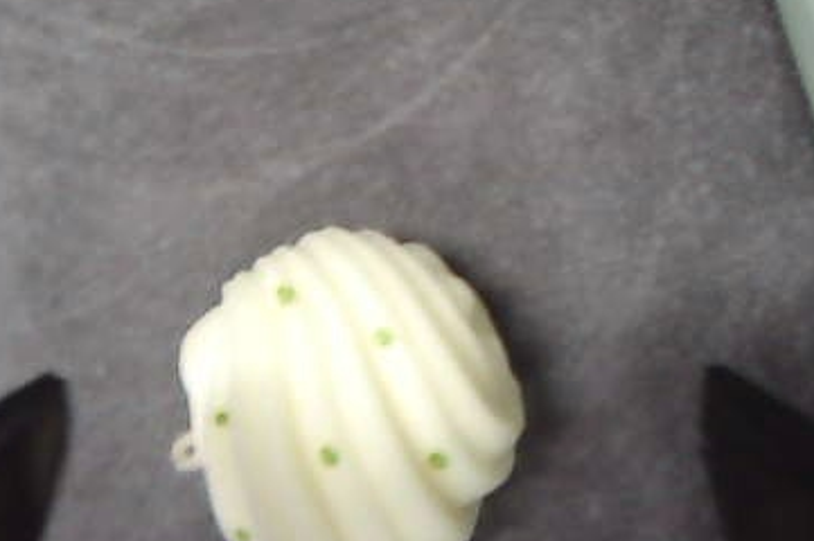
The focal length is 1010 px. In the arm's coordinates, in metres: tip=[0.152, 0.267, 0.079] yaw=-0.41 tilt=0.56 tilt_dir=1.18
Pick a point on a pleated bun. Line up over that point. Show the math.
Pleated bun: at (355, 418)
Spot straight below the gripper: (392, 395)
Error right in the picture ≈ -0.006 m
Error up in the picture ≈ -0.004 m
Picture right, in the arm's axes = (cos(yaw), sin(yaw)) = (cos(-0.41), sin(-0.41)) = (0.917, -0.399)
Picture up, in the arm's axes = (-sin(yaw), cos(yaw)) = (0.399, 0.917)
Move = error right × picture right + error up × picture up = -0.006 × (0.917, -0.399) + (-0.004) × (0.399, 0.917) = (-0.007, -0.001) m
Goal = tip + move = (0.152, 0.267) + (-0.007, -0.001) = (0.145, 0.266) m
Distance to move = √((-0.007)² + (-0.001)²) = 0.007 m
Lined up to begin with (within 0.02 m)? 0.007 < 0.02, so yes
